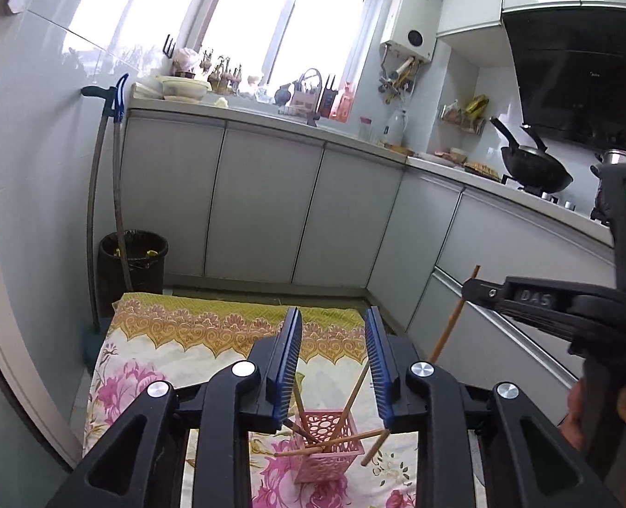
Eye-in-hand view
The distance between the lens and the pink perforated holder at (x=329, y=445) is 28.5 cm.
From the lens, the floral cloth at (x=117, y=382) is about 35.1 cm away.
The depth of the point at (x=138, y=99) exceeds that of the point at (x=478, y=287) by 59.7 cm.
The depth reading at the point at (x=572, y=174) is 84.0 cm.
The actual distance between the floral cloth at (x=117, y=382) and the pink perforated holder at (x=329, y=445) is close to 34.7 cm.
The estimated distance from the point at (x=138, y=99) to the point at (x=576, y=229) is 142.8 cm.
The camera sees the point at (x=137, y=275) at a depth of 75.8 cm.
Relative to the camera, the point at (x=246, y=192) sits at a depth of 107.6 cm.
